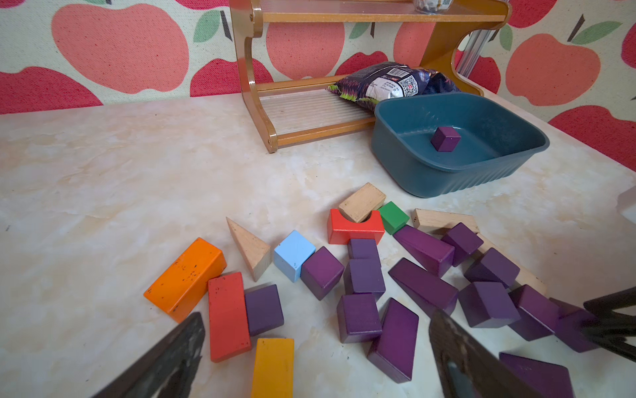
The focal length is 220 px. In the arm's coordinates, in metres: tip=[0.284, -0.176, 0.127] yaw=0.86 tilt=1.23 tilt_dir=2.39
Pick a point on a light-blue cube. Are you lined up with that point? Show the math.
Light-blue cube: at (294, 249)
Spot straight below the gripper: (300, 368)
Gap right in the picture ≈ -0.010 m
Gap up in the picture ≈ 0.082 m
Picture right, in the arm's axes = (cos(yaw), sin(yaw)) = (cos(0.86), sin(0.86)) = (0.652, 0.758)
Picture up, in the arm's axes = (-sin(yaw), cos(yaw)) = (-0.758, 0.652)
Move = gap right · picture right + gap up · picture up = -0.010 · (0.652, 0.758) + 0.082 · (-0.758, 0.652) = (-0.069, 0.046) m
New position = tip + move = (0.284, -0.176) + (-0.069, 0.046) = (0.215, -0.130) m
Distance to move = √((-0.069)² + 0.046²) = 0.083 m
Lined up (within 0.02 m)? 0.083 ≥ 0.02, so no
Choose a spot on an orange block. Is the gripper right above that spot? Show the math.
Orange block: at (180, 288)
Spot straight below the gripper: (300, 368)
Gap right in the picture ≈ -0.102 m
Gap up in the picture ≈ 0.045 m
Picture right, in the arm's axes = (cos(yaw), sin(yaw)) = (cos(0.86), sin(0.86)) = (0.652, 0.758)
Picture up, in the arm's axes = (-sin(yaw), cos(yaw)) = (-0.758, 0.652)
Move = gap right · picture right + gap up · picture up = -0.102 · (0.652, 0.758) + 0.045 · (-0.758, 0.652) = (-0.101, -0.048) m
New position = tip + move = (0.284, -0.176) + (-0.101, -0.048) = (0.183, -0.224) m
Distance to move = √((-0.101)² + (-0.048)²) = 0.112 m
Lined up (within 0.02 m)? 0.112 ≥ 0.02, so no
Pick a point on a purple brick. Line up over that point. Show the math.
Purple brick: at (392, 351)
Spot straight below the gripper: (300, 368)
Gap right in the picture ≈ 0.070 m
Gap up in the picture ≈ 0.008 m
Picture right, in the arm's axes = (cos(yaw), sin(yaw)) = (cos(0.86), sin(0.86)) = (0.652, 0.758)
Picture up, in the arm's axes = (-sin(yaw), cos(yaw)) = (-0.758, 0.652)
Move = gap right · picture right + gap up · picture up = 0.070 · (0.652, 0.758) + 0.008 · (-0.758, 0.652) = (0.040, 0.058) m
New position = tip + move = (0.284, -0.176) + (0.040, 0.058) = (0.324, -0.118) m
Distance to move = √(0.040² + 0.058²) = 0.070 m
Already lined up (within 0.02 m)? 0.070 ≥ 0.02, so no
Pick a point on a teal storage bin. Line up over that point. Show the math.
Teal storage bin: at (500, 141)
Spot straight below the gripper: (300, 368)
Gap right in the picture ≈ 0.317 m
Gap up in the picture ≈ 0.281 m
Picture right, in the arm's axes = (cos(yaw), sin(yaw)) = (cos(0.86), sin(0.86)) = (0.652, 0.758)
Picture up, in the arm's axes = (-sin(yaw), cos(yaw)) = (-0.758, 0.652)
Move = gap right · picture right + gap up · picture up = 0.317 · (0.652, 0.758) + 0.281 · (-0.758, 0.652) = (-0.006, 0.423) m
New position = tip + move = (0.284, -0.176) + (-0.006, 0.423) = (0.278, 0.247) m
Distance to move = √((-0.006)² + 0.423²) = 0.423 m
Already lined up (within 0.02 m)? 0.423 ≥ 0.02, so no
